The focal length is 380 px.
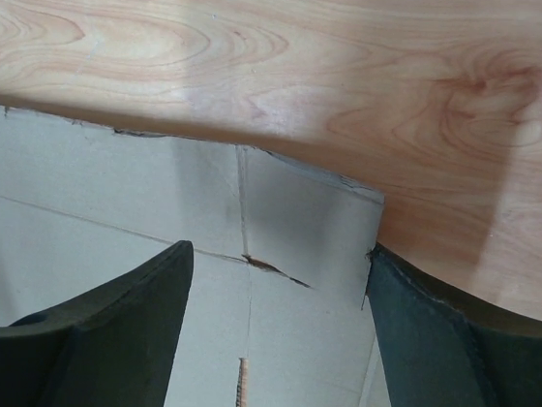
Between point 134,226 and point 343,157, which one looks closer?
point 343,157

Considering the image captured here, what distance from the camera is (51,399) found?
0.06 m

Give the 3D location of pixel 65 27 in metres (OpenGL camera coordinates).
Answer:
(-0.092, 0.078, -0.168)

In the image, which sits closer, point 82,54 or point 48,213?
point 82,54

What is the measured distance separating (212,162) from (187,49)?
0.152 feet

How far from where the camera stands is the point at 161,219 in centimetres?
18.6

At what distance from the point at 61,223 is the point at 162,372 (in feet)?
0.45

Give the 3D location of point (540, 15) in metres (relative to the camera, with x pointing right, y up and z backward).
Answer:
(0.079, 0.055, -0.107)

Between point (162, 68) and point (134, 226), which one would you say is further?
point (134, 226)

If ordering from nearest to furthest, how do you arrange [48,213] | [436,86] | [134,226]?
[436,86]
[134,226]
[48,213]

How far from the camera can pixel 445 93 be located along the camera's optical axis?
0.12 m

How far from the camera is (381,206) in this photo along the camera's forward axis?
0.472 ft

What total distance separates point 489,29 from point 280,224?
0.10 metres

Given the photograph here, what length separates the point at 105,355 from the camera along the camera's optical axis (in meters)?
0.08

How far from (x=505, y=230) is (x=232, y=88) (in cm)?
11.5

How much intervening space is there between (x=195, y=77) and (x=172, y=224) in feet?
0.23

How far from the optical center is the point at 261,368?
0.20 meters

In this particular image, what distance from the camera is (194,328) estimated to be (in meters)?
0.21

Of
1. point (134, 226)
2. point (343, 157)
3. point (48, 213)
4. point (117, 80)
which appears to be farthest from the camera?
point (48, 213)

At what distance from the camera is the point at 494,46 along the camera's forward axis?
0.11 meters

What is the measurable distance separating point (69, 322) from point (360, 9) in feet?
0.40

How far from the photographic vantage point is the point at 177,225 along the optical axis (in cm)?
18.4

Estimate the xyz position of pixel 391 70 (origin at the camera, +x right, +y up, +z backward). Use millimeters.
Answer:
(41, 46, -127)
